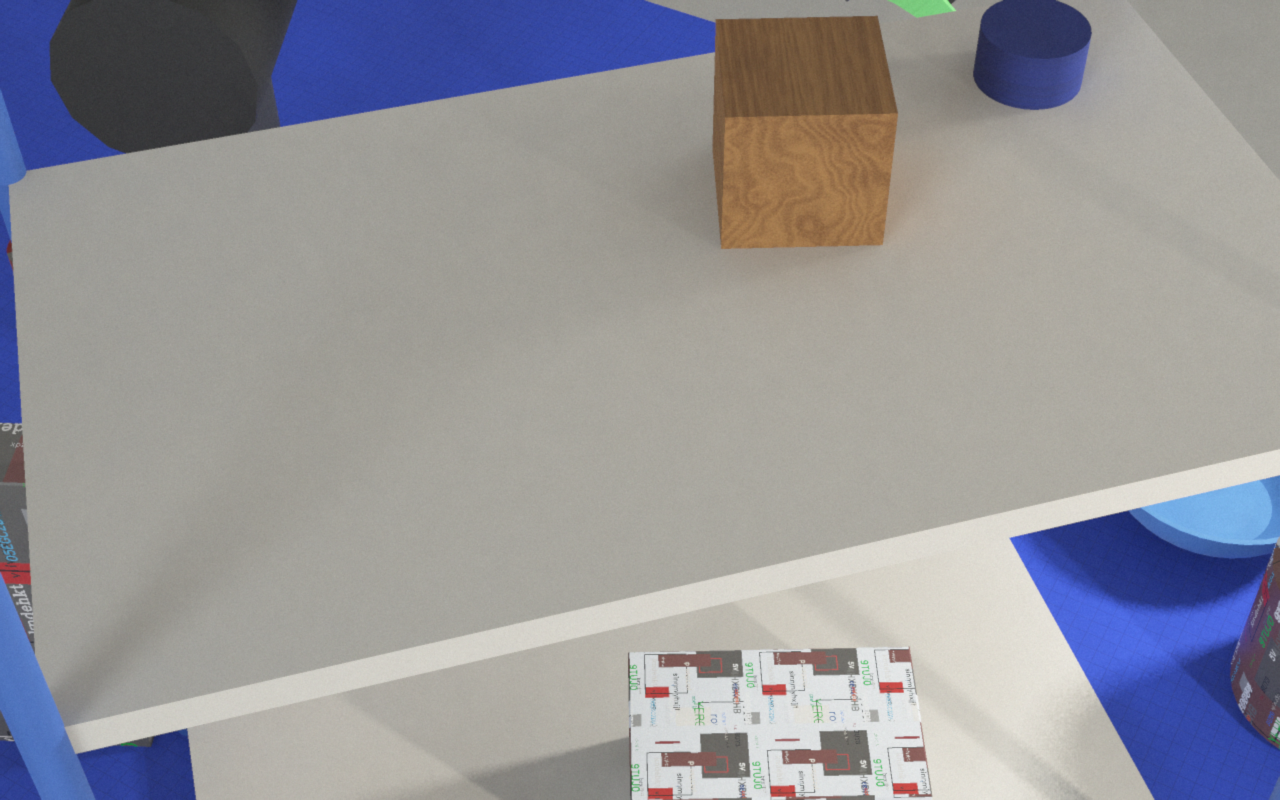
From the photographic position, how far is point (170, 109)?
35.48 inches

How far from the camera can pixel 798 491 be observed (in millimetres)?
510

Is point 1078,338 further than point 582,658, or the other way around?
point 582,658

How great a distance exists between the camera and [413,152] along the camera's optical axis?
0.62 metres

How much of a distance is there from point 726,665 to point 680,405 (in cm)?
26.9

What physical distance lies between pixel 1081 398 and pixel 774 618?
0.36m

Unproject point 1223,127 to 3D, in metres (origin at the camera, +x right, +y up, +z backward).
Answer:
(0.204, 0.095, -0.626)

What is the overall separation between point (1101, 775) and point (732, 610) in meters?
0.19

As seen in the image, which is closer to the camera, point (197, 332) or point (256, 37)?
point (197, 332)

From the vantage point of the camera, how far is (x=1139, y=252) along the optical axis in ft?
1.90

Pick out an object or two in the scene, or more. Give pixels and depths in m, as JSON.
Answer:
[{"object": "cylinder", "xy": [1031, 53], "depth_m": 0.621}]

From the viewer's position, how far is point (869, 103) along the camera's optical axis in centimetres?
55.0

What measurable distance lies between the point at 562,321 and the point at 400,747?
336mm

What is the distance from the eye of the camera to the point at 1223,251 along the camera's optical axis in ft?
1.90

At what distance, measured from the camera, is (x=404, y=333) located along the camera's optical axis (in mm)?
556

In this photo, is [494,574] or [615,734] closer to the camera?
[494,574]

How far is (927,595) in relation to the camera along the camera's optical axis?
0.89 metres

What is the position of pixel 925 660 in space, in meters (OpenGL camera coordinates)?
(0.137, -0.125, -0.858)
